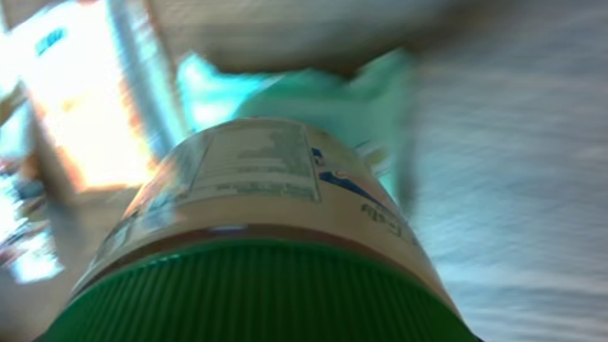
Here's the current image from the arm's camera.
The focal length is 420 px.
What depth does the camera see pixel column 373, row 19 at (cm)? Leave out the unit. 14
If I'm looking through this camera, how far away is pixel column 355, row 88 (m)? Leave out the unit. 0.12
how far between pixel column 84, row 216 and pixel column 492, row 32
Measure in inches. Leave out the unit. 9
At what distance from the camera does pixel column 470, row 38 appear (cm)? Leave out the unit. 13
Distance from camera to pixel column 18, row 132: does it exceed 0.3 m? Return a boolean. false
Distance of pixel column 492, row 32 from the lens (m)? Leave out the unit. 0.13
